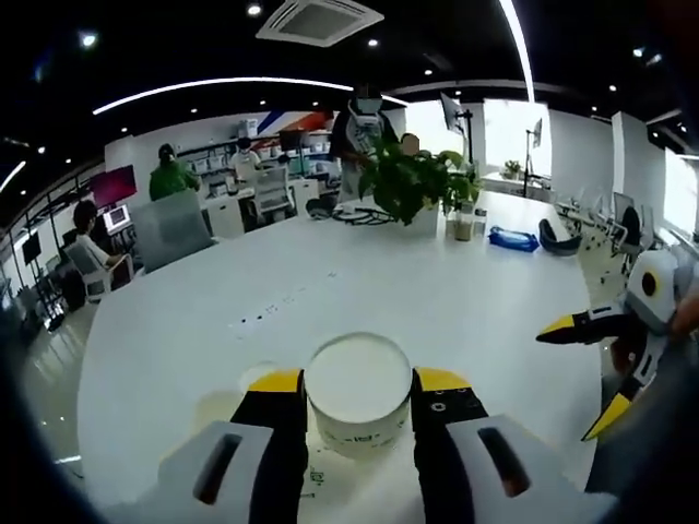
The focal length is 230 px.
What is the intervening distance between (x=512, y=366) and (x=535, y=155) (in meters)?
5.212

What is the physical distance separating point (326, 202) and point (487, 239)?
2.259 feet

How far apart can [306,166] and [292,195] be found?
4.186 ft

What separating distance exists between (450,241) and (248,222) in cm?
275.2

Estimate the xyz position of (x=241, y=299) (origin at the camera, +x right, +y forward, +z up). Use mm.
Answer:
(-250, 463, -85)

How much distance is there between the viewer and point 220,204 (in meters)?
2.241

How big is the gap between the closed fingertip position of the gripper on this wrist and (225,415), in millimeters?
146

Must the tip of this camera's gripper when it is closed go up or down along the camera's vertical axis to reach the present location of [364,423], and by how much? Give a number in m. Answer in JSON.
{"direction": "down", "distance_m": 0.018}

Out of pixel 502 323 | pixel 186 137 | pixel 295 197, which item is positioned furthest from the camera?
pixel 186 137

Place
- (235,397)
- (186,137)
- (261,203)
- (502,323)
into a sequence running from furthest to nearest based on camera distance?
(186,137)
(261,203)
(502,323)
(235,397)

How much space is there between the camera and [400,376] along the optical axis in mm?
92

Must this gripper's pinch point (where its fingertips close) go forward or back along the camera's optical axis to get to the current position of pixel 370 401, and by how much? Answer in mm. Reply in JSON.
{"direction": "back", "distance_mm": 38}

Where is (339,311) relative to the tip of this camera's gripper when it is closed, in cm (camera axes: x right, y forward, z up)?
(-2.7, 29.1, -4.2)

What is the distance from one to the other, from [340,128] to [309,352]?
157.0 centimetres

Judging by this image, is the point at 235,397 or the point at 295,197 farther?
the point at 295,197

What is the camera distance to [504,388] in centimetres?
22.5

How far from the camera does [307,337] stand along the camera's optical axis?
35.6cm

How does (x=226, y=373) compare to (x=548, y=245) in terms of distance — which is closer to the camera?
(x=226, y=373)

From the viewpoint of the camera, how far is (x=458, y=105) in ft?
5.578

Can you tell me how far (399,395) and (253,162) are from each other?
421.8 cm

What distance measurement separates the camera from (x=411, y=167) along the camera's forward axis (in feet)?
2.005

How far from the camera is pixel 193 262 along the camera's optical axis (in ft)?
2.254

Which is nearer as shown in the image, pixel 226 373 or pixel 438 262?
pixel 226 373

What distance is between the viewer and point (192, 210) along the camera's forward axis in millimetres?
1080

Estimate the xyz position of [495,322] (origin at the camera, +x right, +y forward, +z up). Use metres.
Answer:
(0.246, 0.341, -0.108)

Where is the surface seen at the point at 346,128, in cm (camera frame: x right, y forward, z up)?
(-5.8, 143.5, 93.4)

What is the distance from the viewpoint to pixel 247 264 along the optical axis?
2.078 feet
